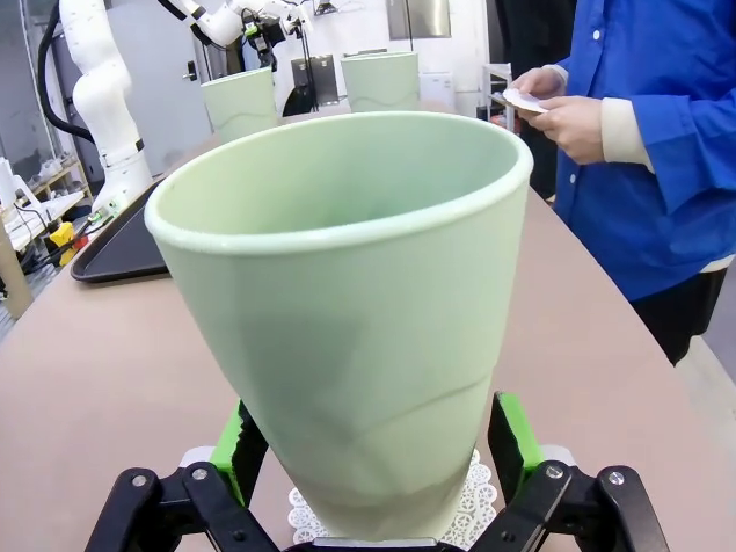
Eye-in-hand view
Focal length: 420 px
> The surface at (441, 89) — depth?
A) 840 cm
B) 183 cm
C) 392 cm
C) 392 cm
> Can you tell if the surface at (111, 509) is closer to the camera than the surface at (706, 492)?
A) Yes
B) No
A) Yes
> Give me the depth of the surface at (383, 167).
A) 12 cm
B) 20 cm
A) 12 cm
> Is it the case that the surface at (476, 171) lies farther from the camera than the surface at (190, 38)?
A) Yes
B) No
B) No
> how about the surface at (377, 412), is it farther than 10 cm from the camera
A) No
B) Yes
A) No
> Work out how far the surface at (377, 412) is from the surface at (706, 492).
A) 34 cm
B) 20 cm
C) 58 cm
B) 20 cm
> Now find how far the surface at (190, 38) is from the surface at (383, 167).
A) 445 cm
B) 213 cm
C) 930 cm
A) 445 cm
